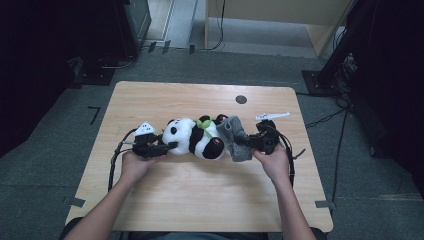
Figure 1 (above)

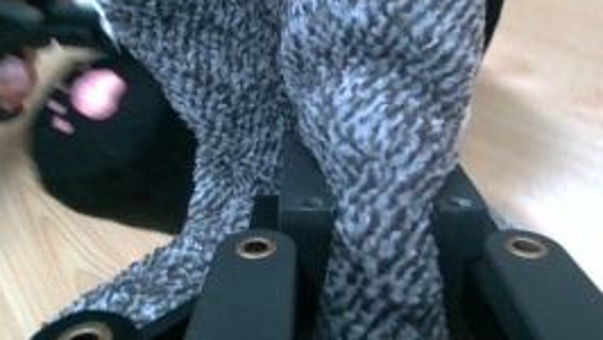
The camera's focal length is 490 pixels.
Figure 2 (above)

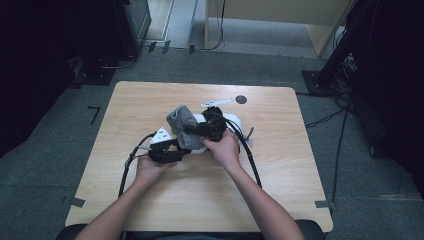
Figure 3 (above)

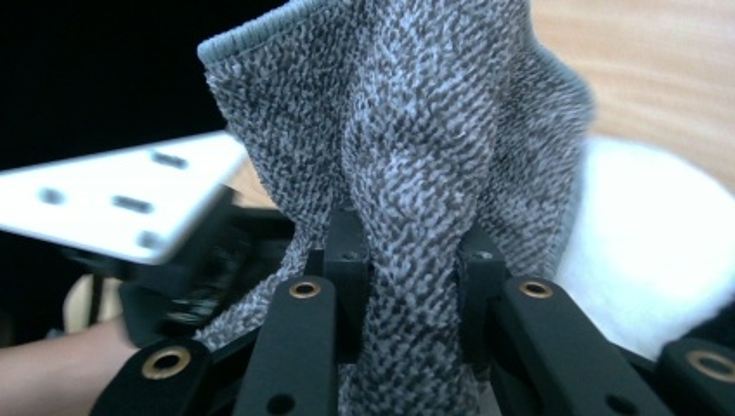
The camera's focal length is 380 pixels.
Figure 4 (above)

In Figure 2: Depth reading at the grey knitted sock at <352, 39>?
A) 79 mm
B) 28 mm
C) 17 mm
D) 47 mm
A)
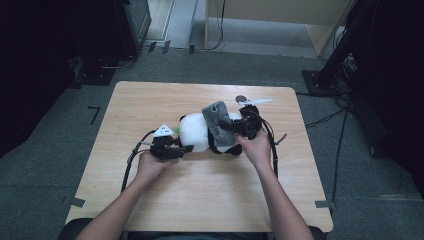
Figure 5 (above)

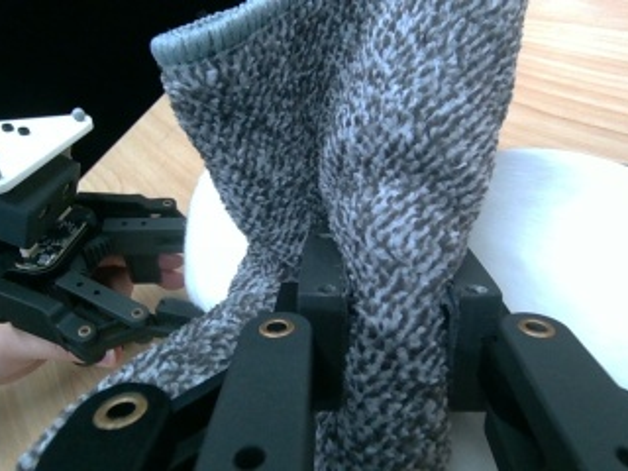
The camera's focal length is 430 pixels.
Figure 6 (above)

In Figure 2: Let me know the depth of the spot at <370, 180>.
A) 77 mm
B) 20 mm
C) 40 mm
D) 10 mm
A)
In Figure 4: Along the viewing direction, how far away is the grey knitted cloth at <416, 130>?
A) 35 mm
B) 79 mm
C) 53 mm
B)
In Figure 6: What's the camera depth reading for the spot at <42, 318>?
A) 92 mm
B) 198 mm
B)
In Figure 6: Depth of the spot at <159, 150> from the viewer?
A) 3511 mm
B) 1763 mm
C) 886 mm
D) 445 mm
D)
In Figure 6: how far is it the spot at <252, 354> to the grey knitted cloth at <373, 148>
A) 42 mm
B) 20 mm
A)
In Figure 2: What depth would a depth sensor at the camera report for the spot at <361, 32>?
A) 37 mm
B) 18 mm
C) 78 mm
C)
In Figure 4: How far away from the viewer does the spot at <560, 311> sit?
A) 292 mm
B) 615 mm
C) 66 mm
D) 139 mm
C)
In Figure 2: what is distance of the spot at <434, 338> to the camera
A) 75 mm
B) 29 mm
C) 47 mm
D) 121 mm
A)
